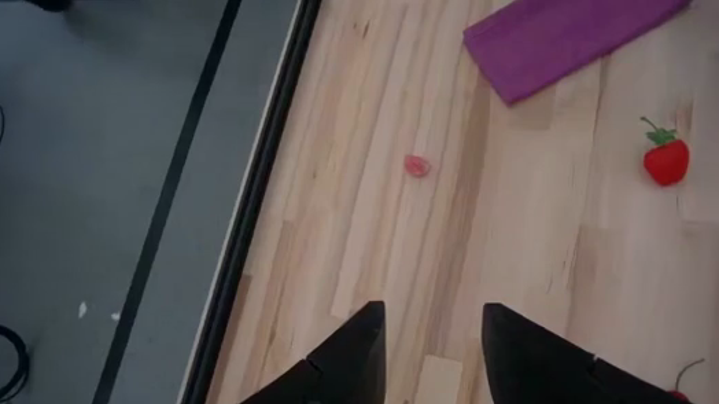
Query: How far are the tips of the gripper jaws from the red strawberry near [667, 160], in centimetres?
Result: 42.1 cm
